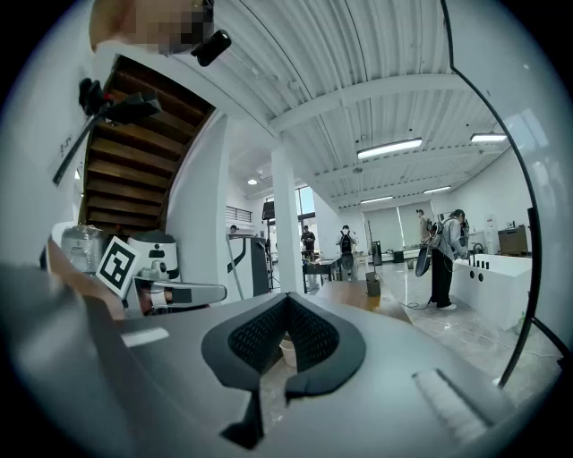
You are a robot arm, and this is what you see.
> The spot at (362, 127) and the spot at (320, 147): which of them is farther from the lens?
a. the spot at (320, 147)
b. the spot at (362, 127)
a.
> how far the spot at (177, 210) from the spot at (357, 162)
a. 169 cm
b. 751 cm
c. 356 cm
c.
> Looking at this photo, what's the depth of the spot at (347, 148)?
a. 229 cm
b. 373 cm
a.
> Where along the depth axis is the spot at (177, 210), counting from the camera?
a. 316 cm
b. 1162 cm
c. 606 cm
d. 165 cm
d.
> What is the depth value of the spot at (357, 162)?
a. 541 cm
b. 268 cm
c. 133 cm
b.
> Need the closer of the spot at (237, 269) and the spot at (362, 214) to the camera.
a. the spot at (237, 269)
b. the spot at (362, 214)
a.
